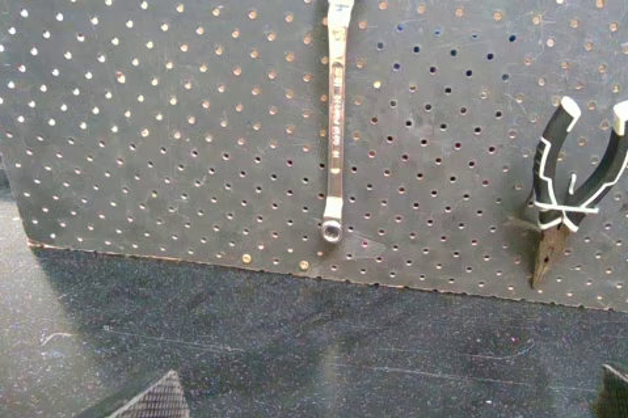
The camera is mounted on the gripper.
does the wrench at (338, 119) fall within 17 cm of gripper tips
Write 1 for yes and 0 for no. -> 0
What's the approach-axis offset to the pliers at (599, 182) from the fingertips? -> Roughly 20.8 cm
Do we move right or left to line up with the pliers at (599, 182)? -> Right
